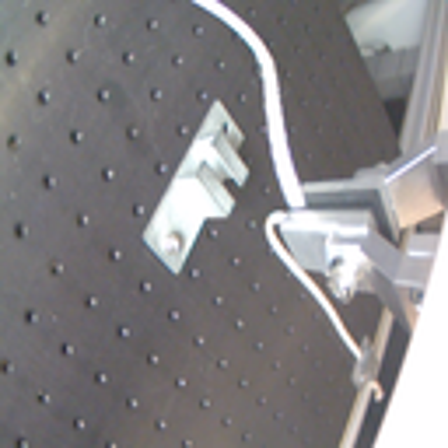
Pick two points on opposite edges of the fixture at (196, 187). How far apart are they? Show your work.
Actual size: about 3.7 cm
Edge pixels: (176, 177), (232, 206)
Apparent size = sqrt((232 - 176)^2 + (206 - 177)^2) = 63 px
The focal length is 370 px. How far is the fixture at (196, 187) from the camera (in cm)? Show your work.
Distance = focal length * actual size / apparent size = 370 * 3.7 / 63 = 21.7 cm
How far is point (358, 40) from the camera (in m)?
1.100
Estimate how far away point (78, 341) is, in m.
0.193
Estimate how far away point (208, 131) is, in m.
0.243
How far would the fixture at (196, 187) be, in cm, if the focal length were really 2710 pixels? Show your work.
Distance = focal length * actual size / apparent size = 2710 * 3.7 / 63 = 159.2 cm
